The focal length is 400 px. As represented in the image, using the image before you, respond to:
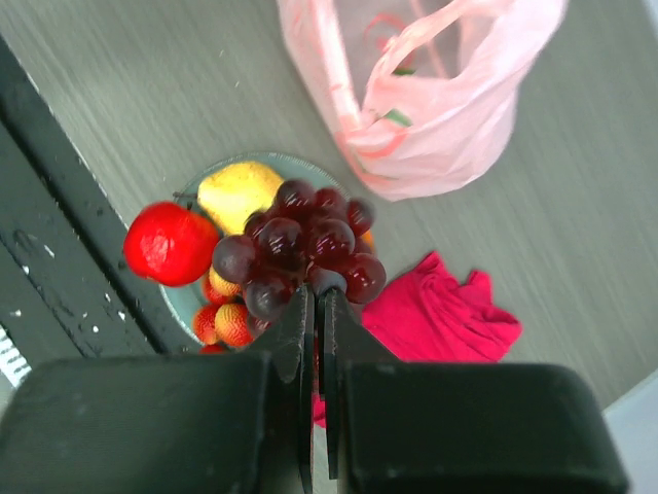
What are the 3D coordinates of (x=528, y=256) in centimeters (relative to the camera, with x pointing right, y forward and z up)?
(25.1, 50.7, -1.3)

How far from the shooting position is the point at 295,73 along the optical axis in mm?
434

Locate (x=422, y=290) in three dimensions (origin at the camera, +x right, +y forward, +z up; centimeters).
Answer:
(9.8, 43.3, -4.7)

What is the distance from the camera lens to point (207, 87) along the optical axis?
416 millimetres

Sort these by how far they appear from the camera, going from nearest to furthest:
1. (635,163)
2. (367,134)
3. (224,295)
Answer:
(367,134) < (224,295) < (635,163)

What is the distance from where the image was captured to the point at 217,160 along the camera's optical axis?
42.2 centimetres

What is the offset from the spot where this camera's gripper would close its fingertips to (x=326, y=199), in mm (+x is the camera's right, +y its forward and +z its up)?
(1, 40, 40)

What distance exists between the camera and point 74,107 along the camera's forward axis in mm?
392

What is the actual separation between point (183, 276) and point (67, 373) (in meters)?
0.326

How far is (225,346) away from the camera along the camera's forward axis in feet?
1.233

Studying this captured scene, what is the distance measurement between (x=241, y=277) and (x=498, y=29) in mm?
252

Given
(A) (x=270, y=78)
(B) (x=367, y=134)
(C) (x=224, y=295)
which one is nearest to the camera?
(B) (x=367, y=134)

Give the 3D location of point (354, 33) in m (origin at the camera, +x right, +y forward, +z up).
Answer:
(0.026, 0.445, 0.237)

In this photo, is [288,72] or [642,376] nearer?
[288,72]

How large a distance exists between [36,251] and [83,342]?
100mm

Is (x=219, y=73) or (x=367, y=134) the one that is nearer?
(x=367, y=134)

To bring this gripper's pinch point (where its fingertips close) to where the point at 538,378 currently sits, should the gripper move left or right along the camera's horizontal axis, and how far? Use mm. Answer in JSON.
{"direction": "right", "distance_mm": 20}

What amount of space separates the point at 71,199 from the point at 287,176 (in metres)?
0.222

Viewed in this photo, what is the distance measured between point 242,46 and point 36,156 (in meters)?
0.235

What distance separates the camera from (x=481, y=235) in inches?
19.33

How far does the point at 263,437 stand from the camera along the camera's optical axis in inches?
1.63

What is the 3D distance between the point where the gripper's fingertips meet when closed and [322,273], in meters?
0.008

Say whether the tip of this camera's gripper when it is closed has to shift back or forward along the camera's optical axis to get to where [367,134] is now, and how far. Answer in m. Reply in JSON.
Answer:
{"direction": "forward", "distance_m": 0.113}

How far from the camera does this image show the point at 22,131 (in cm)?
39.0

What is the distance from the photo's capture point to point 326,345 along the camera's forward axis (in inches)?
3.52

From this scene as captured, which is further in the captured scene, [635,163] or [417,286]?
[635,163]

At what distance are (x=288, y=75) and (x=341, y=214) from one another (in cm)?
30.1
